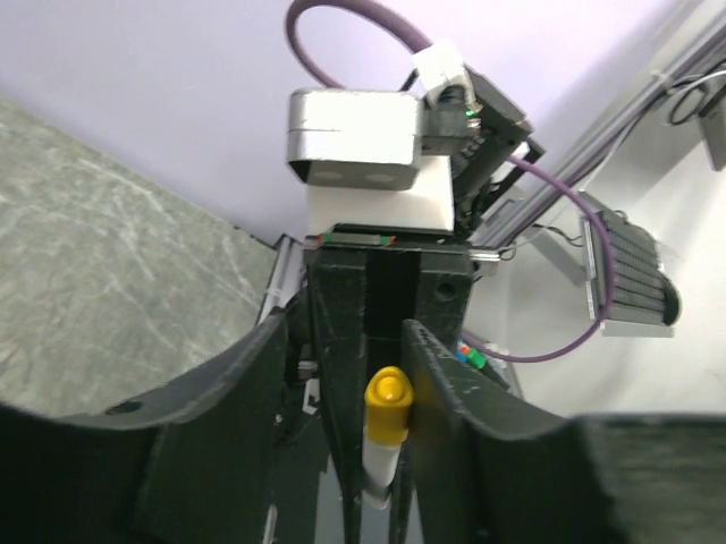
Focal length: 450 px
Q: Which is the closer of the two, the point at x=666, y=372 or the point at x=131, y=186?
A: the point at x=131, y=186
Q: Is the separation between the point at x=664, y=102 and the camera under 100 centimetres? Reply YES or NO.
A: YES
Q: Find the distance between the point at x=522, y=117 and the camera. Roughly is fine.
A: approximately 22 centimetres
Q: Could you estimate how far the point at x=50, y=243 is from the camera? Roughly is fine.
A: approximately 49 centimetres
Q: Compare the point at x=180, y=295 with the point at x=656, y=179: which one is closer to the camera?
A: the point at x=180, y=295
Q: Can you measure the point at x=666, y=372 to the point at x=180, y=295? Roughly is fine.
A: approximately 118 centimetres
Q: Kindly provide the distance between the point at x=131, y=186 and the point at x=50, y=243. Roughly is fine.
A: approximately 17 centimetres
